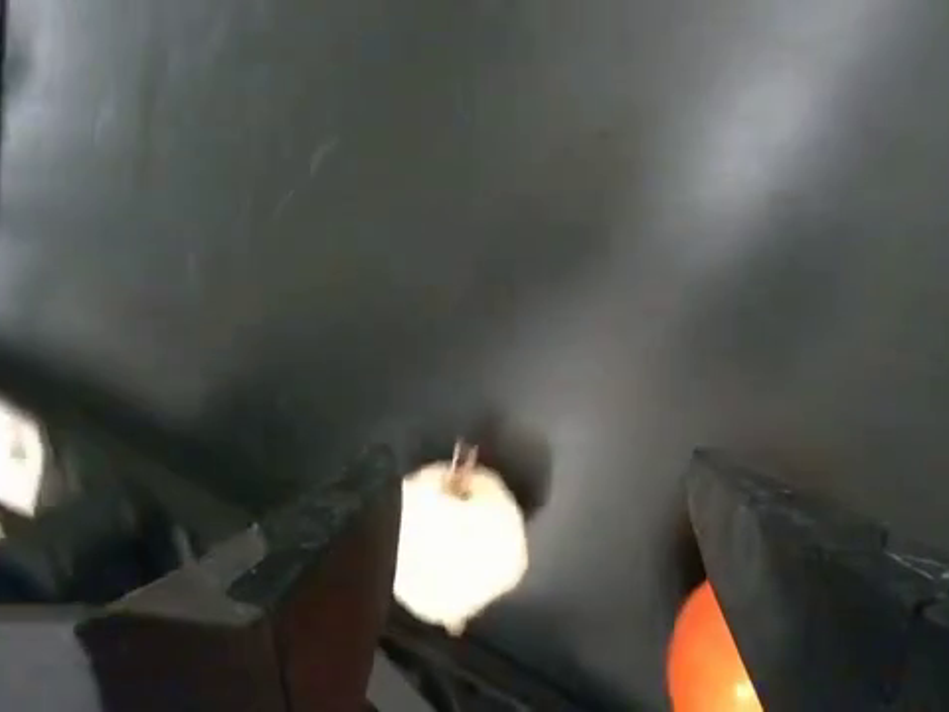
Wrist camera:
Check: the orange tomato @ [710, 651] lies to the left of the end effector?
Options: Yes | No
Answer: No
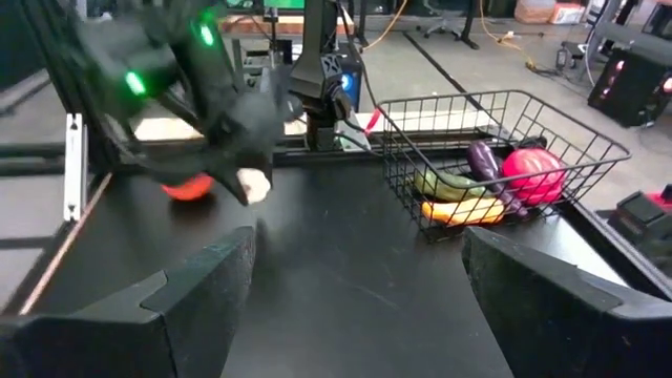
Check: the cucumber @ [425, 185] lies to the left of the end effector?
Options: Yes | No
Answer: No
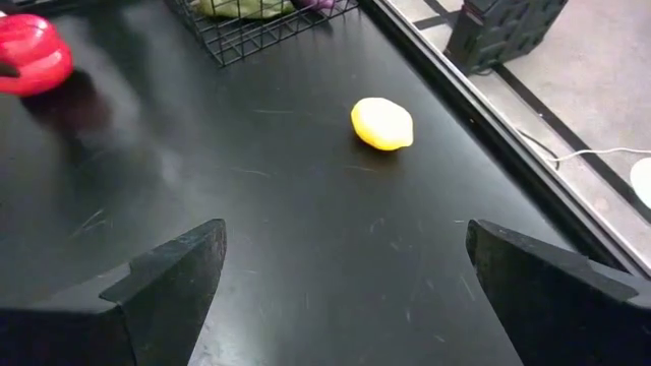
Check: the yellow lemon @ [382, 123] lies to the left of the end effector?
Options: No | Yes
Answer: No
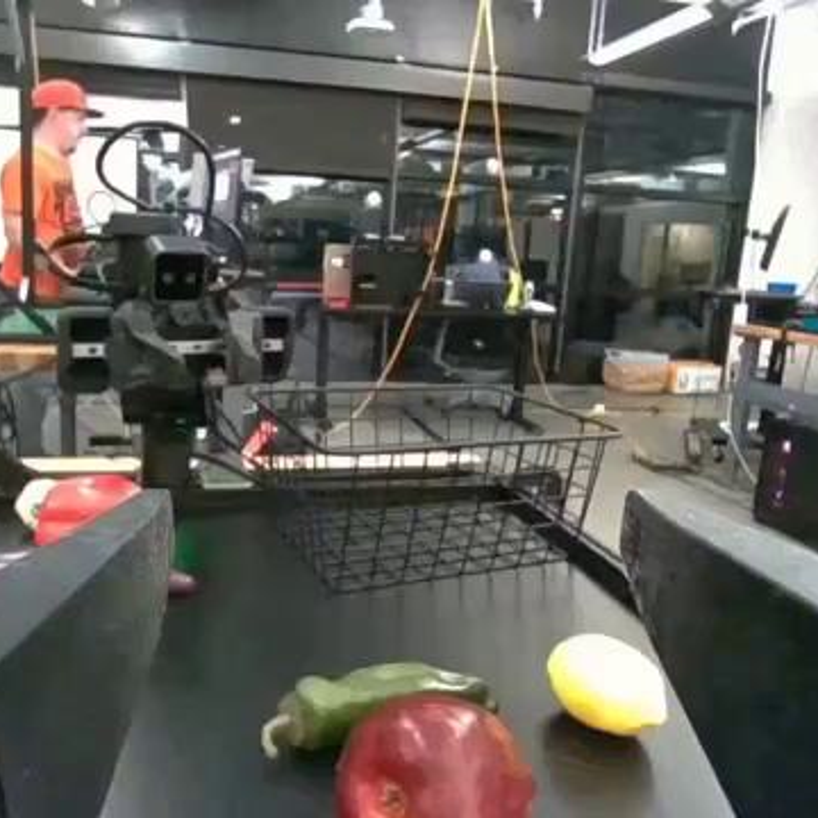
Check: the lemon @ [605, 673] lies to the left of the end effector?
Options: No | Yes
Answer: No
